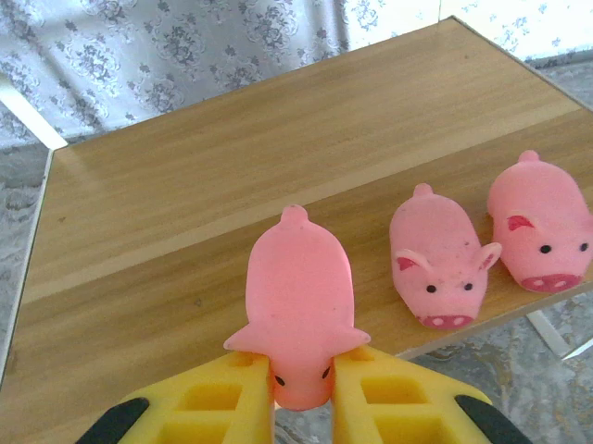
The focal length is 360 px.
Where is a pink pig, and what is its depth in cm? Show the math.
Position in the image: (294, 295)
Endpoints: (261, 353), (348, 258)
Size in pixels = sqrt((348 - 261)**2 + (353 - 258)**2) = 129 px
True size ~ 3.2 cm
Distance from the camera = focal length * true size / size in pixels = 360 * 3.2 / 129 = 8.9 cm
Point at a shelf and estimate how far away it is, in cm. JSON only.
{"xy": [184, 213], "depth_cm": 18.5}
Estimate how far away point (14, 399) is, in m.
0.140
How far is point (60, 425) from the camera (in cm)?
13.1
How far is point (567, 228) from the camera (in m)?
0.115
